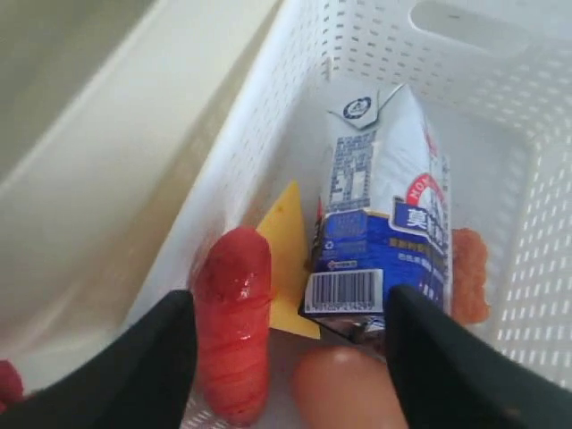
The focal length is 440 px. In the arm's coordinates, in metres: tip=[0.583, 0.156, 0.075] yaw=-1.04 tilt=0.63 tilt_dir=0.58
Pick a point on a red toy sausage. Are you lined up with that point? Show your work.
Red toy sausage: at (234, 323)
Spot straight below the gripper: (289, 320)
Offset right in the image ≈ -0.019 m
Offset up in the image ≈ -0.001 m
Image right, in the arm's axes = (cos(yaw), sin(yaw)) = (cos(-1.04), sin(-1.04)) = (0.506, -0.862)
Image up, in the arm's axes = (-sin(yaw), cos(yaw)) = (0.862, 0.506)
Move = offset right × image right + offset up × image up = -0.019 × (0.506, -0.862) + (-0.001) × (0.862, 0.506) = (-0.010, 0.016) m
Target = tip + move = (0.583, 0.156) + (-0.010, 0.016) = (0.573, 0.172) m
Distance to move = √((-0.010)² + 0.016²) = 0.019 m
Lined up (within 0.02 m)? 0.019 < 0.02, so yes
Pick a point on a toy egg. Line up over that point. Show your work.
Toy egg: at (344, 389)
Spot straight below the gripper: (289, 320)
Offset right in the image ≈ 0.023 m
Offset up in the image ≈ -0.025 m
Image right, in the arm's axes = (cos(yaw), sin(yaw)) = (cos(-1.04), sin(-1.04)) = (0.506, -0.862)
Image up, in the arm's axes = (-sin(yaw), cos(yaw)) = (0.862, 0.506)
Move = offset right × image right + offset up × image up = 0.023 × (0.506, -0.862) + (-0.025) × (0.862, 0.506) = (-0.010, -0.032) m
Target = tip + move = (0.583, 0.156) + (-0.010, -0.032) = (0.573, 0.124) m
Distance to move = √((-0.010)² + (-0.032)²) = 0.034 m
Lined up before moving (within 0.02 m)? 0.034 ≥ 0.02, so no
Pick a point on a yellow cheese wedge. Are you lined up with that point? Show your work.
Yellow cheese wedge: at (290, 259)
Spot straight below the gripper: (289, 320)
Offset right in the image ≈ 0.001 m
Offset up in the image ≈ 0.026 m
Image right, in the arm's axes = (cos(yaw), sin(yaw)) = (cos(-1.04), sin(-1.04)) = (0.506, -0.862)
Image up, in the arm's axes = (-sin(yaw), cos(yaw)) = (0.862, 0.506)
Move = offset right × image right + offset up × image up = 0.001 × (0.506, -0.862) + 0.026 × (0.862, 0.506) = (0.023, 0.012) m
Target = tip + move = (0.583, 0.156) + (0.023, 0.012) = (0.606, 0.168) m
Distance to move = √(0.023² + 0.012²) = 0.026 m
Lined up (within 0.02 m)? 0.026 ≥ 0.02, so no
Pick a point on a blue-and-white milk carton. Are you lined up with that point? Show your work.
Blue-and-white milk carton: at (384, 206)
Spot straight below the gripper: (289, 320)
Offset right in the image ≈ 0.036 m
Offset up in the image ≈ 0.042 m
Image right, in the arm's axes = (cos(yaw), sin(yaw)) = (cos(-1.04), sin(-1.04)) = (0.506, -0.862)
Image up, in the arm's axes = (-sin(yaw), cos(yaw)) = (0.862, 0.506)
Move = offset right × image right + offset up × image up = 0.036 × (0.506, -0.862) + 0.042 × (0.862, 0.506) = (0.054, -0.010) m
Target = tip + move = (0.583, 0.156) + (0.054, -0.010) = (0.637, 0.146) m
Distance to move = √(0.054² + (-0.010)²) = 0.055 m
Lined up (within 0.02 m)? 0.055 ≥ 0.02, so no
